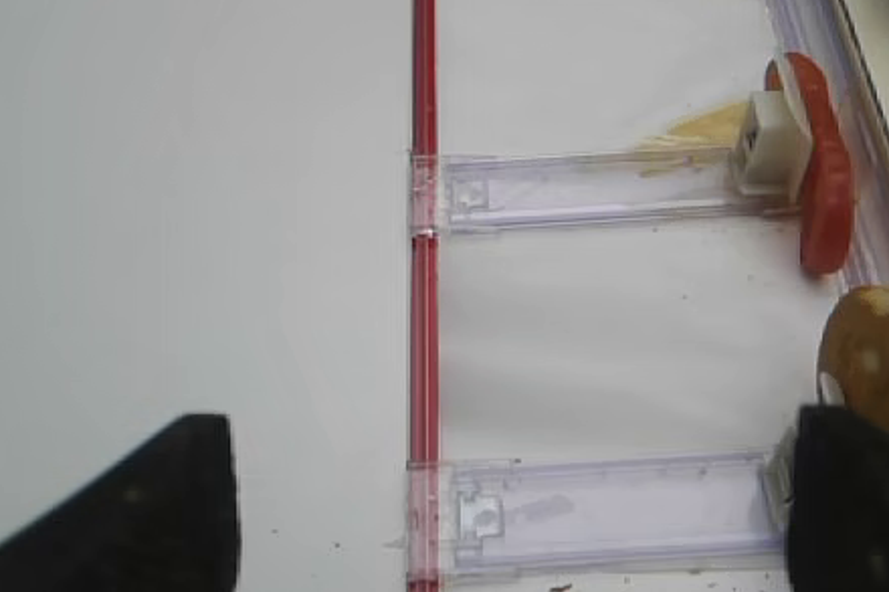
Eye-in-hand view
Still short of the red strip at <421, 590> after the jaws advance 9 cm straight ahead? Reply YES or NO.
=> YES.
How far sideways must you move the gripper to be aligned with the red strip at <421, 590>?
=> 0.027 m to the left, approximately.
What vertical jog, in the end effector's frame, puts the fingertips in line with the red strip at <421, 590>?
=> The gripper should go 0.150 m down.
